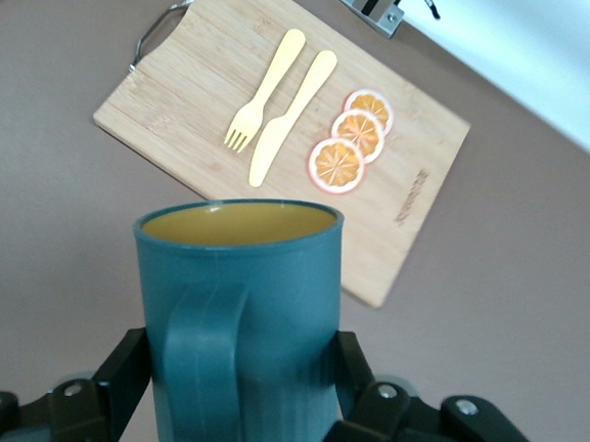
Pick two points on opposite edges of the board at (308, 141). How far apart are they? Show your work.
Physical size ≈ 32.2 cm
Edges: (165, 41), (423, 222)
Size in pixels = √((423 − 165)² + (222 − 41)²) = 315 px
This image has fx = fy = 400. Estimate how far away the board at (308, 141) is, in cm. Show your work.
Depth = focal length × physical size / size in pixels = 400 × 32.2 / 315 = 40.9 cm
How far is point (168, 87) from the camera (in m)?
0.386
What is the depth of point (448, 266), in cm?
42.8
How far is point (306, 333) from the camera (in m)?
0.127
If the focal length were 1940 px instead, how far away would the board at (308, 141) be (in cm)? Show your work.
Depth = focal length × physical size / size in pixels = 1940 × 32.2 / 315 = 198.3 cm
